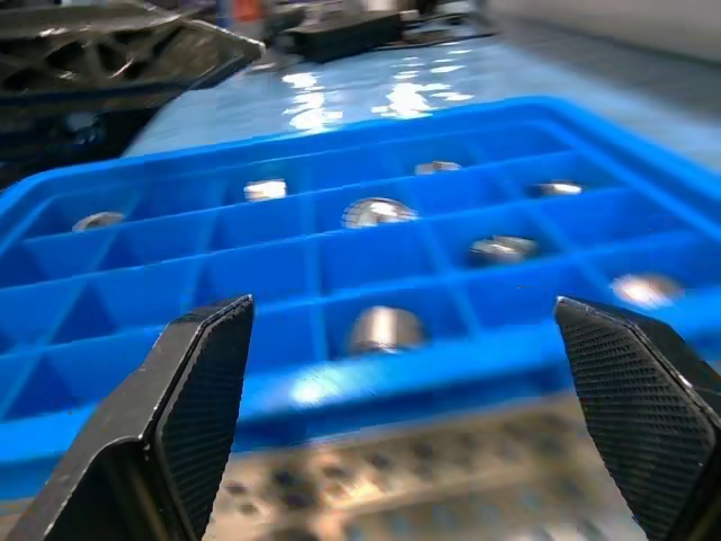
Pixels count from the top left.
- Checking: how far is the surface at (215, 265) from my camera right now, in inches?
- Maybe 8.1 inches.
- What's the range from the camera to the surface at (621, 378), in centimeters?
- 7.8 centimeters or so.
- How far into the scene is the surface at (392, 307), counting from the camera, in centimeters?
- I'd estimate 17.7 centimeters.
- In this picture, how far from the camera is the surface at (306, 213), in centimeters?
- The surface at (306, 213) sits about 24.6 centimeters away.
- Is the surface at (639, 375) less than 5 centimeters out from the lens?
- No
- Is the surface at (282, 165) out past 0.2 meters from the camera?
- Yes
